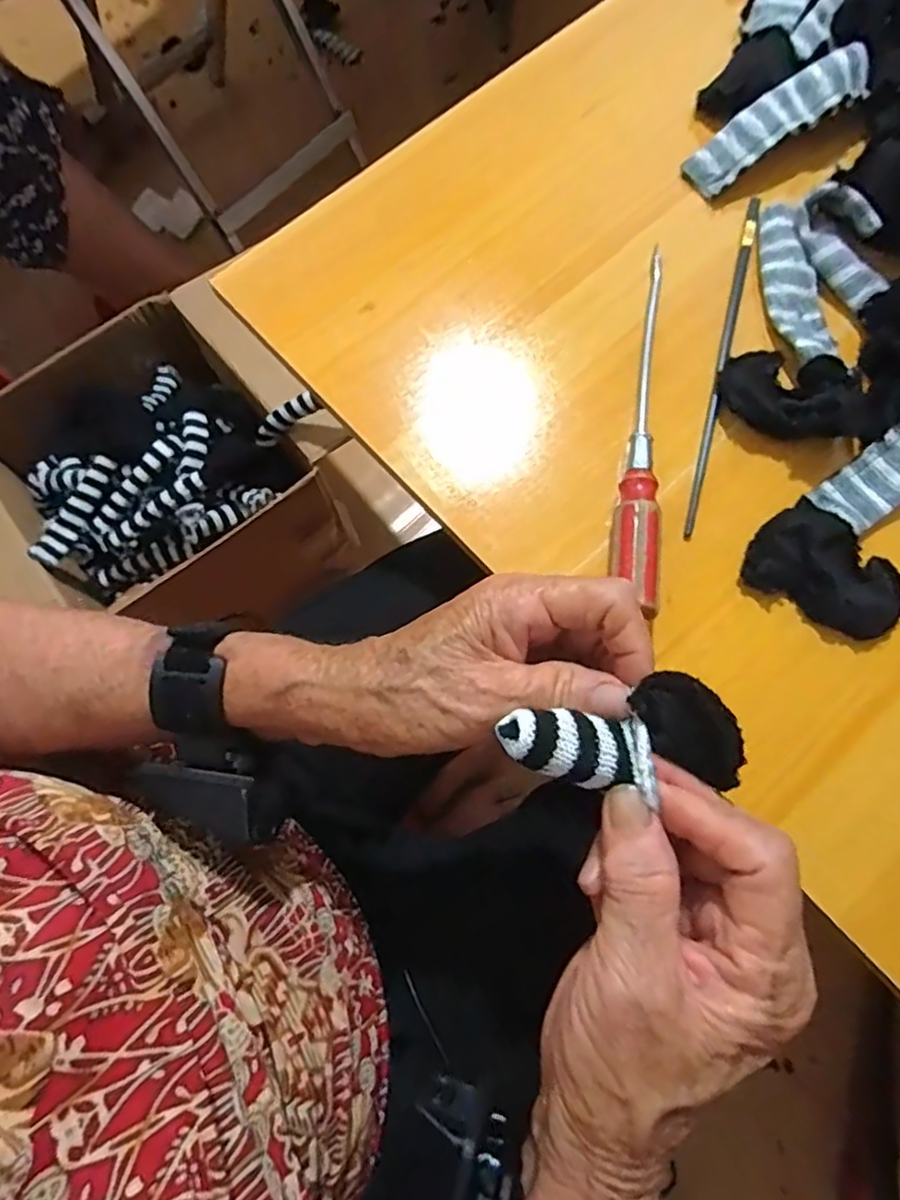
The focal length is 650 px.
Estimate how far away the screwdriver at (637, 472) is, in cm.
36.6
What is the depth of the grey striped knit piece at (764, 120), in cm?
41.1
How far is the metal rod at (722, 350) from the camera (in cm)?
38.4
